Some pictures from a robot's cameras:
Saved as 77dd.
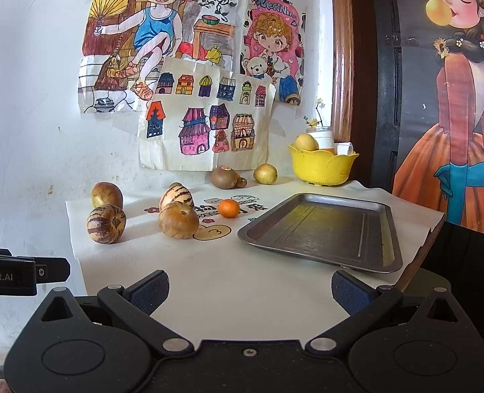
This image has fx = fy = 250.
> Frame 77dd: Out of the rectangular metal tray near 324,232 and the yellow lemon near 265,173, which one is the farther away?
The yellow lemon.
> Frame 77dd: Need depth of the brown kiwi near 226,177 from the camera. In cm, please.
About 57.3 centimeters.
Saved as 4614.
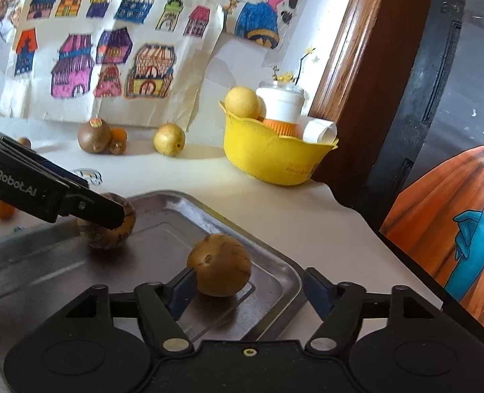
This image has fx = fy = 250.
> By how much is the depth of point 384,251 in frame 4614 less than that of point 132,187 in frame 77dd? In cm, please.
17.7 centimeters.
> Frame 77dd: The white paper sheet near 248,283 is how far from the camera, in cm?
About 22.9 centimeters.
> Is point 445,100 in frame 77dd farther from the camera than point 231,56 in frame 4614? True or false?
True.
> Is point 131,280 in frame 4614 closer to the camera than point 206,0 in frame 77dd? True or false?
True.
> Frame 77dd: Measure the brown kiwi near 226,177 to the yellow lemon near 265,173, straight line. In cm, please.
About 12.2 centimeters.
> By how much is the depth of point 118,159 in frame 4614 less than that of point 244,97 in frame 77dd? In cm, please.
27.9 centimeters.
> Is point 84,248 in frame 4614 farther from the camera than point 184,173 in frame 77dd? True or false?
False.
